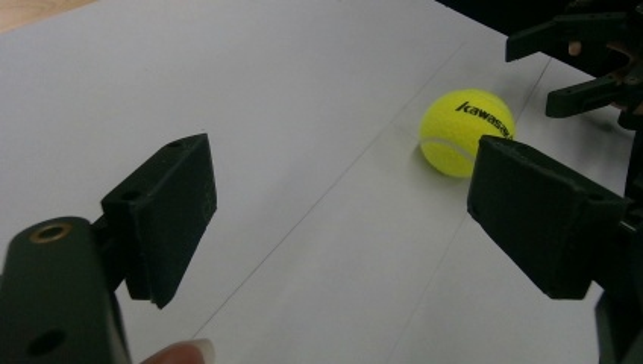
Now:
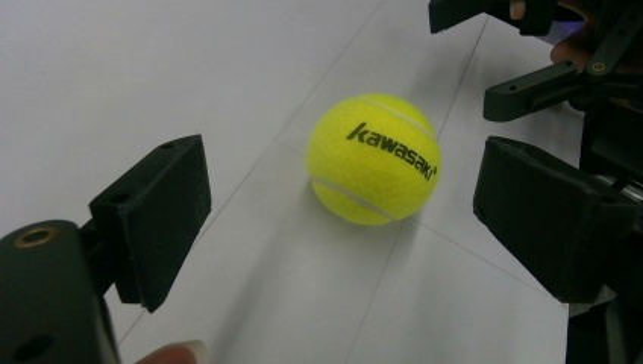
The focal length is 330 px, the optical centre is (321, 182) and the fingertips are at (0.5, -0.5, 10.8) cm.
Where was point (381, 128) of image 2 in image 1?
[479, 104]
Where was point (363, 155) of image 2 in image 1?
[466, 119]
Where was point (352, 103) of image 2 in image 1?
[458, 92]
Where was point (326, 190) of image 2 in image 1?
[437, 144]
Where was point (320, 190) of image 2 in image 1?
[430, 146]
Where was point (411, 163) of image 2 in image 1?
[497, 127]
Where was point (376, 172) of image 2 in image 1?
[474, 130]
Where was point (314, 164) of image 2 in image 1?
[430, 128]
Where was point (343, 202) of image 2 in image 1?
[448, 152]
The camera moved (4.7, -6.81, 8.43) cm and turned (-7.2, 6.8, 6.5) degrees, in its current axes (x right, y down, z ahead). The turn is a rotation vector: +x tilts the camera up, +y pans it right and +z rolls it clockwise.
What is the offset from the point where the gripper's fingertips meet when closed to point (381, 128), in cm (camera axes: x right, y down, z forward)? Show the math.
Same point in image 1: (479, 104)
Lens distortion: small
Without the rotation = (479, 104) rotated by (7.2, -6.8, -6.5) degrees = (427, 48)
Parallax in y = 48 - 128 = -80 px
Pixels from centre = 48 - 182 = -134 px
Depth = (focal length * move down - pixels from centre * move ahead) / parallax = (330 * (-6.81) - (-134) * 8.43) / (-80) = (-2247.3 - (-1129.62)) / (-80) = -1117.68 / (-80) = 14.0 cm
Right of the camera = (x - centre x) * depth / focal length = (381 - 321) * 14.0 / 330 = 2.5 cm
Down from the camera = (y - centre y) * depth / focal length = (128 - 182) * 14.0 / 330 = -2.3 cm
From the fingertips = (right, down, depth) - fingertips = (2.5, -2.3, 14.0) - (0.5, -0.5, 10.8) = (2.0, -1.8, 3.2) cm
If I closed now, would that point be between the fingertips? no
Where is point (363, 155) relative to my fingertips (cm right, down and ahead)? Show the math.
Same point in image 1: (466, 119)
Lens distortion: small
Without the rotation = (466, 119) rotated by (7.2, -6.8, -6.5) degrees = (415, 65)
Parallax in y = 65 - 155 = -90 px
Pixels from centre = 65 - 182 = -117 px
Depth = (focal length * move down - pixels from centre * move ahead) / parallax = (330 * (-6.81) - (-117) * 8.43) / (-90) = (-2247.3 - (-986.31)) / (-90) = -1260.99 / (-90) = 14.0 cm
Right of the camera = (x - centre x) * depth / focal length = (363 - 321) * 14.0 / 330 = 1.8 cm
Down from the camera = (y - centre y) * depth / focal length = (155 - 182) * 14.0 / 330 = -1.1 cm
From the fingertips = (right, down, depth) - fingertips = (1.8, -1.1, 14.0) - (0.5, -0.5, 10.8) = (1.3, -0.6, 3.2) cm
If I closed now, would that point be between the fingertips? no
